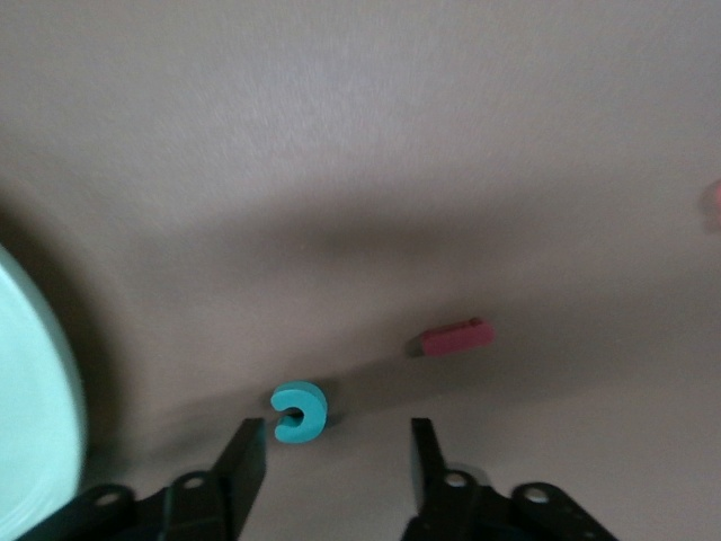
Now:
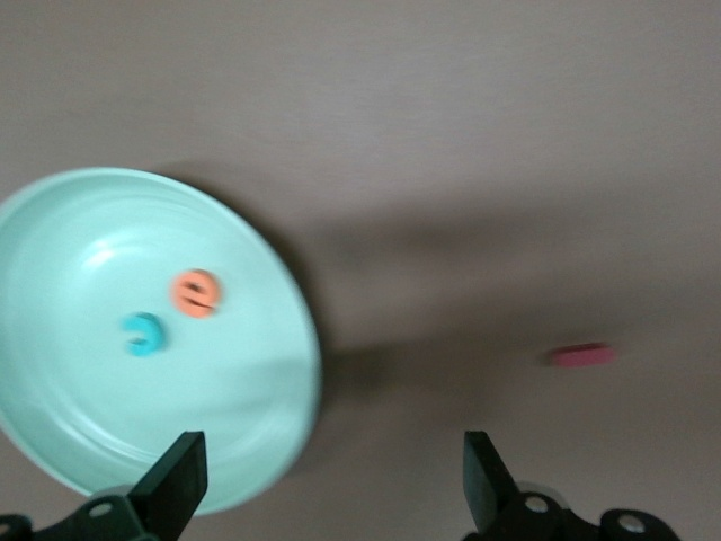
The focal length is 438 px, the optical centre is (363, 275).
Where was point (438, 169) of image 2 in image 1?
[228, 100]
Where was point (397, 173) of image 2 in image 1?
[171, 108]
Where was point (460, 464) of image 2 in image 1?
[318, 499]
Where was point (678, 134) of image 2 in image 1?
[535, 36]
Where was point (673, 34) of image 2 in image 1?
out of view
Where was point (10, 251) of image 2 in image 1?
out of view
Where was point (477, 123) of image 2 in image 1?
[272, 31]
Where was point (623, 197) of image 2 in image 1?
[478, 124]
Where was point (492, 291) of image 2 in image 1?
[326, 264]
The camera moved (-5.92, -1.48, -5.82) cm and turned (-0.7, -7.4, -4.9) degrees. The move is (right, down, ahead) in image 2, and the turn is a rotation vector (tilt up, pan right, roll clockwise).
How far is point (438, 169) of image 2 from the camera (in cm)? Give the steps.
Same point in image 1: (228, 100)
Lens distortion: small
Without the rotation = (228, 100) rotated by (0.7, 7.4, 4.9) degrees = (302, 91)
Disparity in x = 302 - 438 = -136 px
Pixels from centre = 302 - 363 = -61 px
Depth = (focal length * move right - pixels from centre * move ahead) / disparity = (438 * (-5.92) - (-61) * (-5.82)) / (-136) = (-2592.96 - 355.02) / (-136) = -2947.98 / (-136) = 21.7 cm
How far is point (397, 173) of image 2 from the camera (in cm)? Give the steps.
Same point in image 1: (171, 108)
Lens distortion: small
Without the rotation = (171, 108) rotated by (0.7, 7.4, 4.9) degrees = (249, 97)
Disparity in x = 249 - 397 = -148 px
Pixels from centre = 249 - 363 = -114 px
Depth = (focal length * move right - pixels from centre * move ahead) / disparity = (438 * (-5.92) - (-114) * (-5.82)) / (-148) = (-2592.96 - 663.48) / (-148) = -3256.44 / (-148) = 22.0 cm
